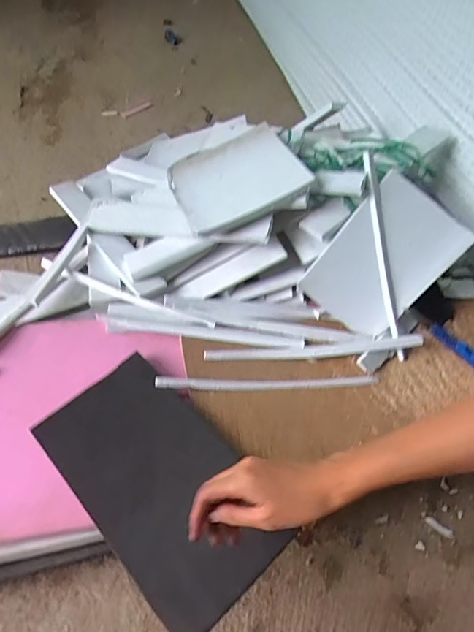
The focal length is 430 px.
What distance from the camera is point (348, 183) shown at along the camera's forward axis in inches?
23.00

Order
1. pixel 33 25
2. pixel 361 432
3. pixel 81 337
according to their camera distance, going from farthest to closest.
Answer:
pixel 33 25
pixel 81 337
pixel 361 432

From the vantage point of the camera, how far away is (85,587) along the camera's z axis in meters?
0.48

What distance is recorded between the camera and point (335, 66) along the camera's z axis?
967 mm

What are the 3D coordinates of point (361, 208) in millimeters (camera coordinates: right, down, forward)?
(173, -150, 594)

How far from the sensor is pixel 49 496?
44.8 cm

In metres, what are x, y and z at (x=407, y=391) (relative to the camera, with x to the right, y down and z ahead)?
(0.222, 0.098, 0.561)

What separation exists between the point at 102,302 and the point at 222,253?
0.18m

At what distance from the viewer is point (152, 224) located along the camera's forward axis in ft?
2.14

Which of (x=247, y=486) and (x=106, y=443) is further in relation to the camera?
(x=106, y=443)

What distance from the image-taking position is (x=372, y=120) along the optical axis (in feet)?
2.86

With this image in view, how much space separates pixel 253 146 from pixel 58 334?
41.8cm

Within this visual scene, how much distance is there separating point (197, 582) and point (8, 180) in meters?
0.82

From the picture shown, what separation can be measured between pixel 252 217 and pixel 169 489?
0.36m

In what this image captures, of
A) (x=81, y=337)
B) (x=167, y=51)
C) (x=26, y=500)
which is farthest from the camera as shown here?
(x=167, y=51)

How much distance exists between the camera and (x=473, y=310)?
0.66m

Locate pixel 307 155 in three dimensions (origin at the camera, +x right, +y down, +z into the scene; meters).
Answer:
(0.114, -0.257, 0.682)

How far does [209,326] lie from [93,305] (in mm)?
167

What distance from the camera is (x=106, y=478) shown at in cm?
46.0

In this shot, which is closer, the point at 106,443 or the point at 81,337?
the point at 106,443

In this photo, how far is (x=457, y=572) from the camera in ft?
1.73

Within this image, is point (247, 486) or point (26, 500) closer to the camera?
point (247, 486)

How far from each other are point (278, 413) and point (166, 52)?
1.14m
